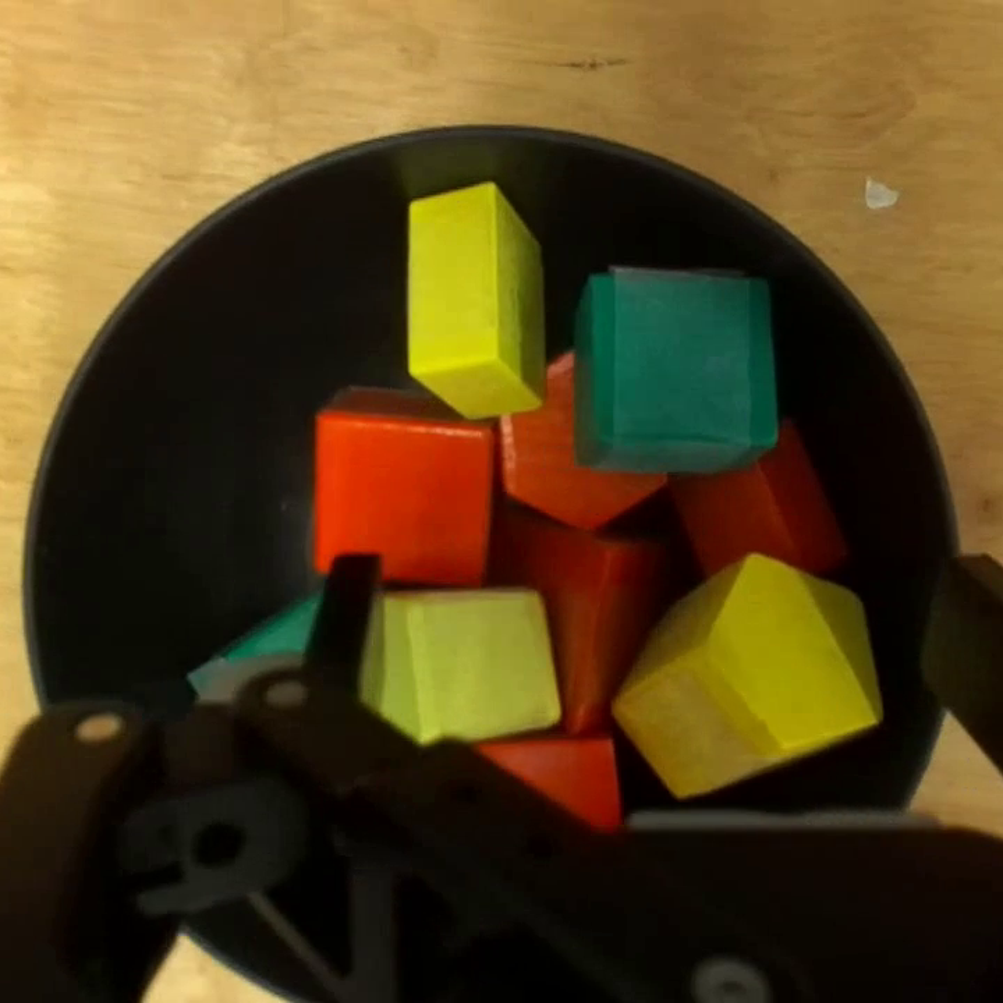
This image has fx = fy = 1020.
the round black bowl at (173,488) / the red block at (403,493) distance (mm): 50
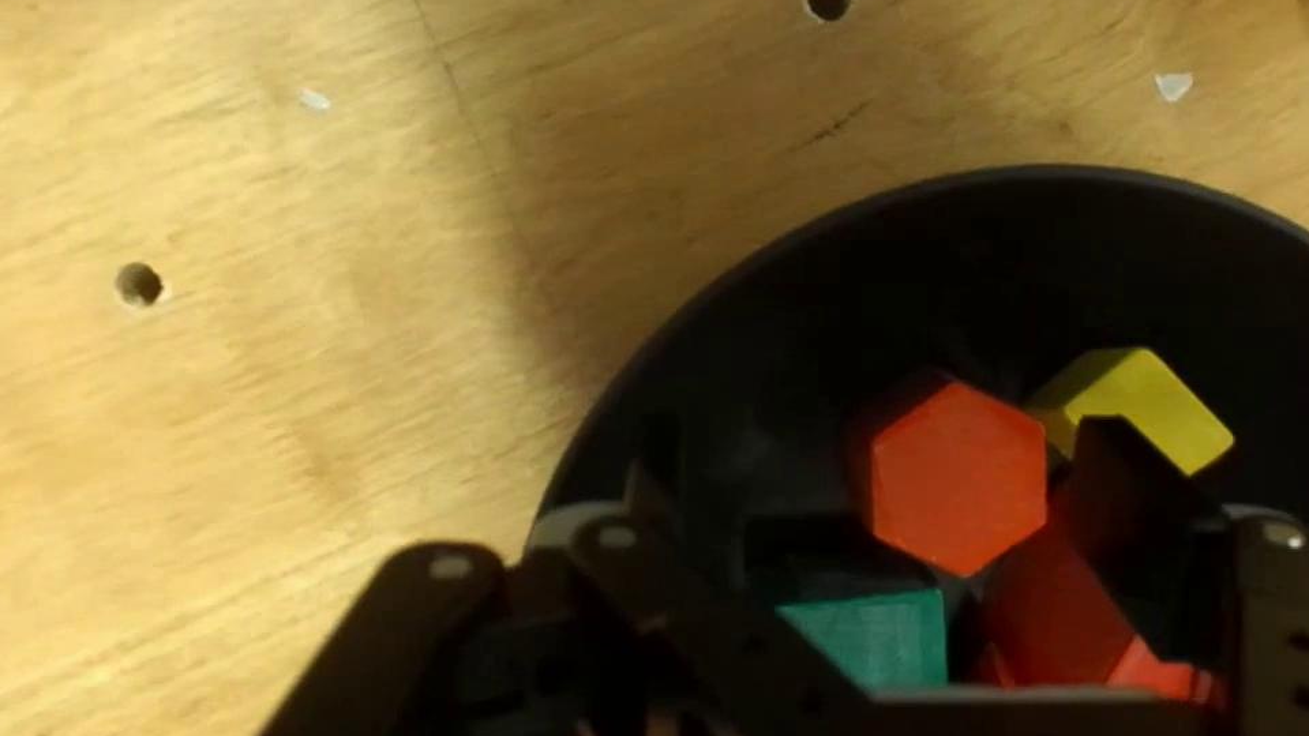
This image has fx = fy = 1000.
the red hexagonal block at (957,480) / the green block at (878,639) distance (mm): 36
